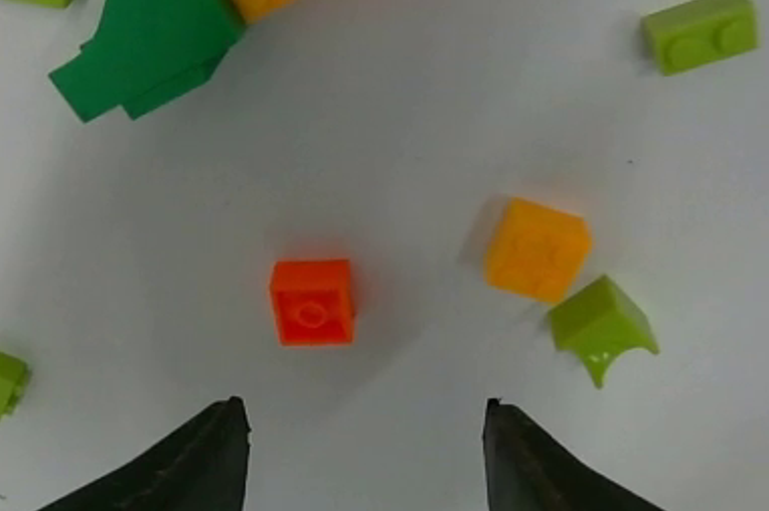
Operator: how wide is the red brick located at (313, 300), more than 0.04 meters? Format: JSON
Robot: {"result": false}
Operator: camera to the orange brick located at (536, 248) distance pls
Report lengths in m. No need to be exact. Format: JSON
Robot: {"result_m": 0.15}
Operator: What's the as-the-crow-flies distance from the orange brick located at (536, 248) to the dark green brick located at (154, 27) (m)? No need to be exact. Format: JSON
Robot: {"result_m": 0.08}
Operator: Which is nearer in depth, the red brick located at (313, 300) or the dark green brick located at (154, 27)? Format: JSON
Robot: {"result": "dark green brick"}
